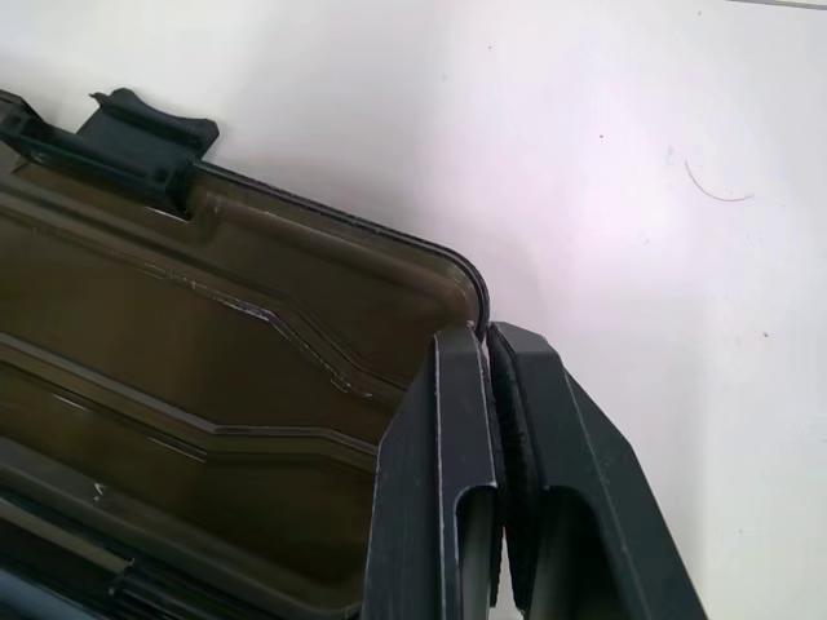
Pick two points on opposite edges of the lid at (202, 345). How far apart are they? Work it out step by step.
Physical span ≈ 8.8 cm
Endpoints: (119, 578), (260, 184)
Span in the image = sqrt((260 - 119)^2 + (578 - 184)^2) = 418 px
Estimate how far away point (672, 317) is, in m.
0.120
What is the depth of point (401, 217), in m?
0.128
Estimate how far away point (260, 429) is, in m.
0.113
